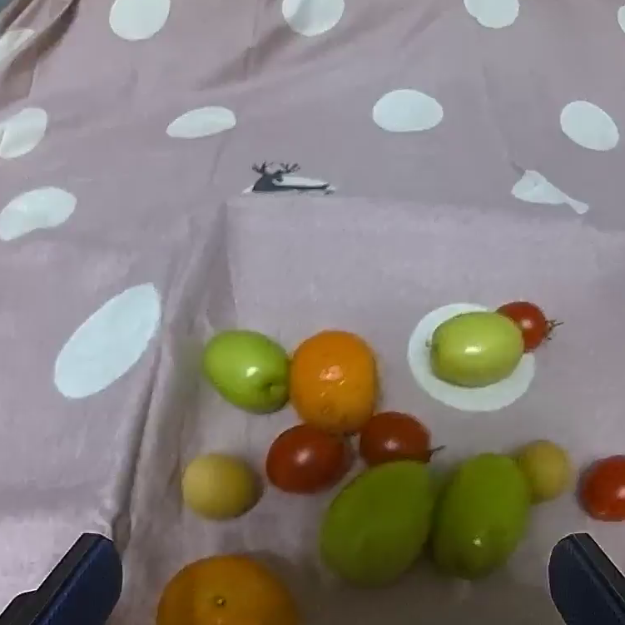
Input: Please check if the green fruit located at <376, 523>'s width goes beyond 6 cm.
(A) No
(B) Yes
Output: A
Input: Estimate the distance that separates the green fruit located at <376, 523> and the tomato located at <612, 493>.
(A) 20.1 cm
(B) 10.3 cm
Output: B
